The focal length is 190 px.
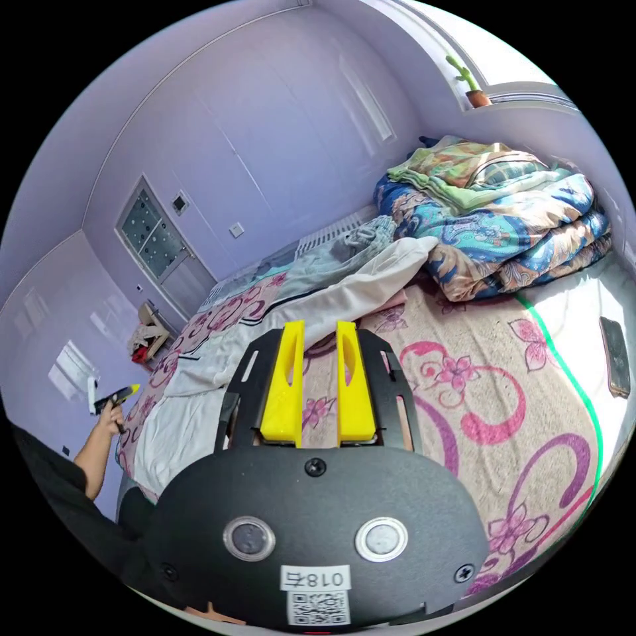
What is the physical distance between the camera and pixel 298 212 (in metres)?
1.309

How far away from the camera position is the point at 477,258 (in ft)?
0.829

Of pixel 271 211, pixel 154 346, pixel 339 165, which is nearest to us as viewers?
pixel 339 165

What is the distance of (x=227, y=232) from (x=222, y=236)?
7.2 cm

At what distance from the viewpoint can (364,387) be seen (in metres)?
0.075

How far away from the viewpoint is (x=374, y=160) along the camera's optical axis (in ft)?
3.233

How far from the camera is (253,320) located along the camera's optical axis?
0.682 m

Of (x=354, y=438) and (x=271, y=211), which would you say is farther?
(x=271, y=211)

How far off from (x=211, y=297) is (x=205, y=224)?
69.1 centimetres

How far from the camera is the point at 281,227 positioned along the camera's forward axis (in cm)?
139.4

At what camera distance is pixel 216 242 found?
151.9cm

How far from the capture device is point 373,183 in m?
1.101

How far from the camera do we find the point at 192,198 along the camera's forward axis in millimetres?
1232

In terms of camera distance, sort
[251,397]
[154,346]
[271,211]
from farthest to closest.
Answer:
[154,346] → [271,211] → [251,397]

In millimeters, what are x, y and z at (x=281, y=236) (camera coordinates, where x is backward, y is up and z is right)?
(-1445, 729, -293)

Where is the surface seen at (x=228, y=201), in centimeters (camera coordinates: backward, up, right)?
(-126.0, 102.0, -73.3)

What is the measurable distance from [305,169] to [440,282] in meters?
1.320

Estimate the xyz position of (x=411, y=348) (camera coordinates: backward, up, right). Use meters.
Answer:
(-0.319, -0.044, 0.174)

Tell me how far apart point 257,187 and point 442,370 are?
160.8 centimetres

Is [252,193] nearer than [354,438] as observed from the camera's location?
No

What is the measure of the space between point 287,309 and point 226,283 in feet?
4.332

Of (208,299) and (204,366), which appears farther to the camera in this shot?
(208,299)

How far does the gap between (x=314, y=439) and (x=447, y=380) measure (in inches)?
9.16
